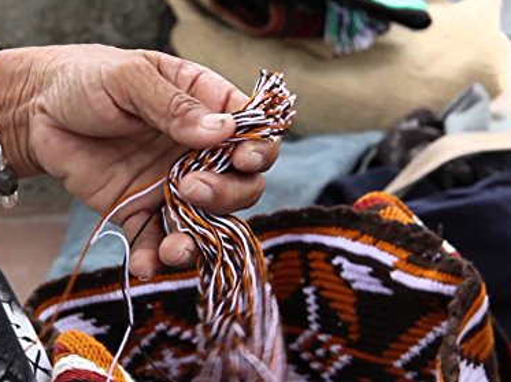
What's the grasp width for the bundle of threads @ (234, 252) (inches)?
1.6in

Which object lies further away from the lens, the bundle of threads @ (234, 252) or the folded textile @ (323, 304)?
The folded textile

